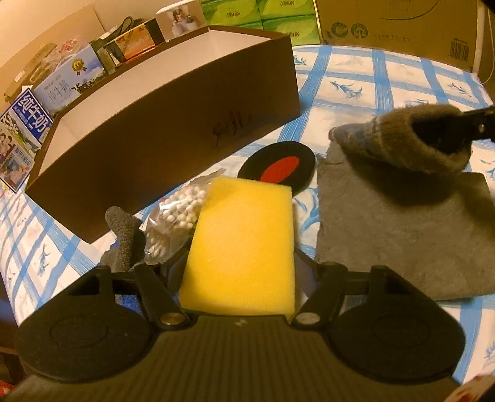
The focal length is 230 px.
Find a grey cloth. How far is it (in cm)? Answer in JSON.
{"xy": [402, 228], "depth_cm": 15.6}
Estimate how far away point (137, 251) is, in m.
0.203
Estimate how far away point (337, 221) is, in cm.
18.8
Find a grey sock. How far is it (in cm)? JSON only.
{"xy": [122, 234], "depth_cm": 20.2}
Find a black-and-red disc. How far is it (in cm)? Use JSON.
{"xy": [278, 167], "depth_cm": 24.0}
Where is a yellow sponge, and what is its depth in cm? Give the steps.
Position in the image: (244, 247)
Edge pixels: (192, 242), (294, 251)
Apparent size = sqrt((294 - 192)^2 + (251 - 242)^2) = 102 px
Actual size ≈ 6.5 cm
Distance = focal length * actual size / apparent size = 230 * 6.5 / 102 = 14.7 cm
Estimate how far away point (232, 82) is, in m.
0.219
